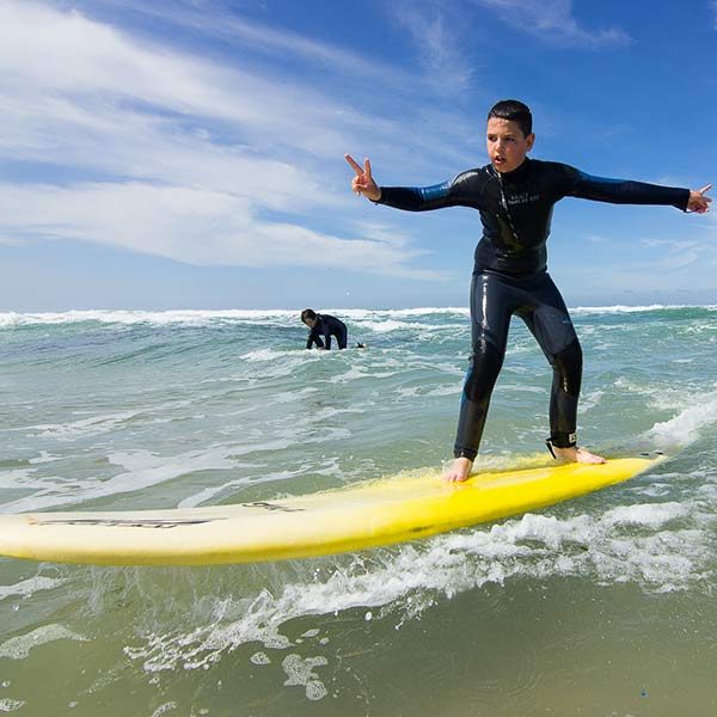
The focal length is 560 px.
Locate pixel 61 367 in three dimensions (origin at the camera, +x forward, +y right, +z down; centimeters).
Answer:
(1247, -660, 20)

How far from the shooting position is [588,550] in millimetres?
2562

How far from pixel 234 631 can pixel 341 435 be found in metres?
3.23

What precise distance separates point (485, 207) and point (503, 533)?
5.79 feet

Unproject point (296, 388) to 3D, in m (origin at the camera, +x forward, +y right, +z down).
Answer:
(8.46, -0.93, 0.46)

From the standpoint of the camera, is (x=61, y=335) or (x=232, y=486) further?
(x=61, y=335)

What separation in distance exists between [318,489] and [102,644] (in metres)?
1.85

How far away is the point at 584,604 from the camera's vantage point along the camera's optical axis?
2.15 m

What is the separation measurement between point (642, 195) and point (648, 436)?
7.00 feet

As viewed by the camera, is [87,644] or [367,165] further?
[367,165]

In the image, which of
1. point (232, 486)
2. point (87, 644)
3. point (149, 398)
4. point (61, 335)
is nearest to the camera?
point (87, 644)

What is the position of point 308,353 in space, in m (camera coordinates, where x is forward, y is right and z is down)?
(12.57, -1.11, -0.12)

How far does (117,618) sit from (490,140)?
283cm

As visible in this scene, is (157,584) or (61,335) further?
(61,335)

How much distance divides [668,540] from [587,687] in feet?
3.78

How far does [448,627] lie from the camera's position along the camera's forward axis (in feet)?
6.78

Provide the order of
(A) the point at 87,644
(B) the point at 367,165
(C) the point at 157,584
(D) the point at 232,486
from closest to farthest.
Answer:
(A) the point at 87,644
(C) the point at 157,584
(B) the point at 367,165
(D) the point at 232,486

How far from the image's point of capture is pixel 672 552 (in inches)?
97.3

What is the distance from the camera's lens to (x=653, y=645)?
1.88 metres

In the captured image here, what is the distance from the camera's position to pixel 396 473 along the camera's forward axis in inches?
151

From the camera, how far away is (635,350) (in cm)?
1234

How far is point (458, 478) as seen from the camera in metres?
3.16

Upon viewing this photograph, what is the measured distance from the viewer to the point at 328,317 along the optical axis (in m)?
13.2
